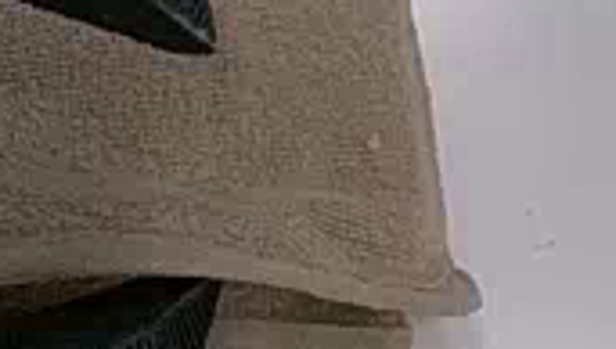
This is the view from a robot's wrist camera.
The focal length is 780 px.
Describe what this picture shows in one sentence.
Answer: A blurry close-up shows dark gripper fingers at a brownish, textured cloth with a hemmed edge, above a plain pale surface.
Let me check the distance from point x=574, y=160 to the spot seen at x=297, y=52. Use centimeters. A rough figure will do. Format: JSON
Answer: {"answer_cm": 12}
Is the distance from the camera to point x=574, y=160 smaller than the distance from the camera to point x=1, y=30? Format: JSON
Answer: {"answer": false}
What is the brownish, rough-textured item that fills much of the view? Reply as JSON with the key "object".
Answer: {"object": "cloth"}
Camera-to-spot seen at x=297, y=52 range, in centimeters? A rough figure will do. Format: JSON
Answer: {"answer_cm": 27}
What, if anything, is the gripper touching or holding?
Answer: a brown cloth
